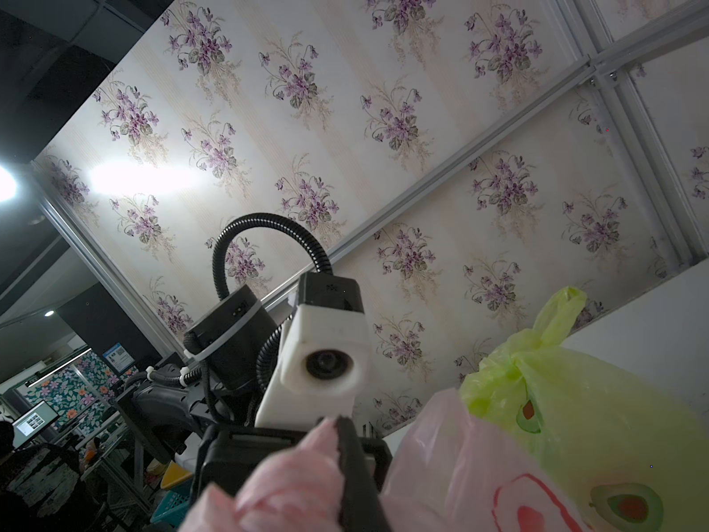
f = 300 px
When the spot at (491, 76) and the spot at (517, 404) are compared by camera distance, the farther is the spot at (491, 76).
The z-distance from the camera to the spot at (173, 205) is 24.9 inches.
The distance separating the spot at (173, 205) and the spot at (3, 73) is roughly 82.3 inches.
